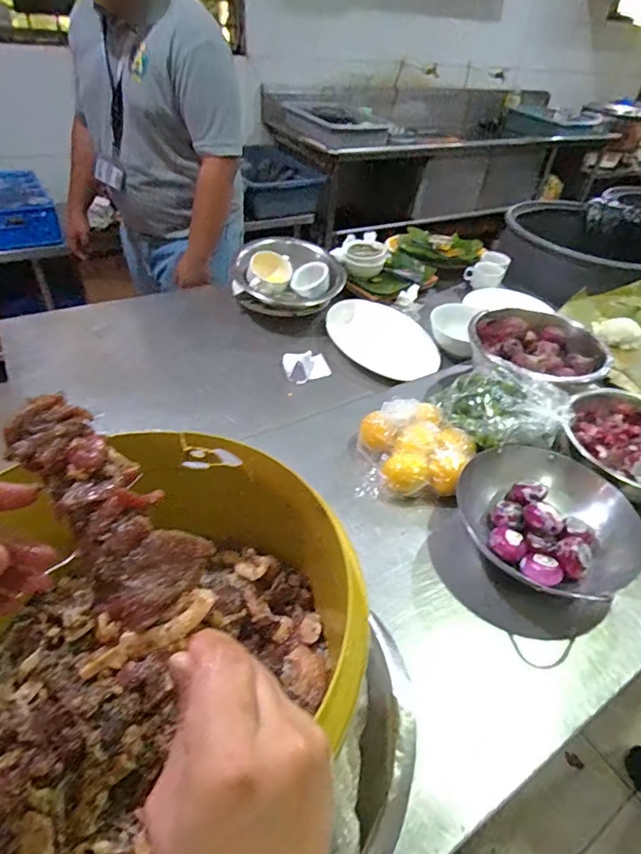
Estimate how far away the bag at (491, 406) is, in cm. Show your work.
Edge pixels: (430, 396), (554, 444)
Real span ≈ 22.8 cm
Apparent span = √((554 - 430)² + (444 - 396)²) = 133 px
Focal length ≈ 490 px
Depth = focal length × real span / apparent span = 490 × 22.8 / 133 = 84.0 cm
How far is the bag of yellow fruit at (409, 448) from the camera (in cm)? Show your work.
Edge pixels: (359, 447), (476, 447)
Real span ≈ 19.0 cm
Apparent span = 476 - 359 = 117 px
Depth = focal length × real span / apparent span = 490 × 19.0 / 117 = 79.6 cm
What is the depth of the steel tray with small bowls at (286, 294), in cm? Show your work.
Edge pixels: (231, 276), (347, 276)
Real span ≈ 28.6 cm
Apparent span = 347 - 231 = 116 px
Depth = focal length × real span / apparent span = 490 × 28.6 / 116 = 120.8 cm
